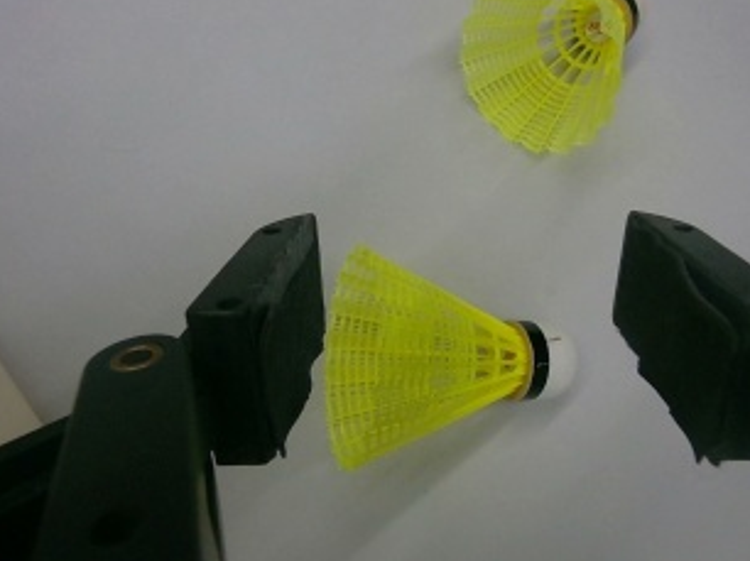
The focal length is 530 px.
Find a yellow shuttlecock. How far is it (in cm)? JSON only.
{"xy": [547, 28], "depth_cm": 21.7}
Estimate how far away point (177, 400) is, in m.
0.065
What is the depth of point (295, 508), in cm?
17.1
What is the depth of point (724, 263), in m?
0.085
